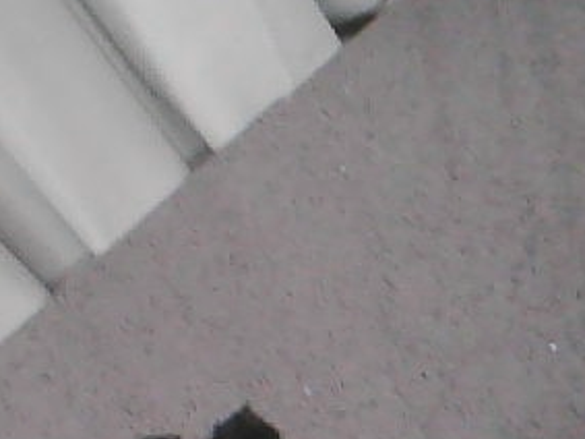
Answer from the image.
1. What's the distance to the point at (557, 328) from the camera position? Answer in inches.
About 22.2in
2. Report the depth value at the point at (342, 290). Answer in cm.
About 61.7cm
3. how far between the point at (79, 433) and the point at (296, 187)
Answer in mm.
About 212mm
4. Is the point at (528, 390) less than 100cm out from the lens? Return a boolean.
True
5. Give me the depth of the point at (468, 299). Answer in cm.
About 58.9cm
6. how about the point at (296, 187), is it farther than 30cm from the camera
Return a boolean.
True
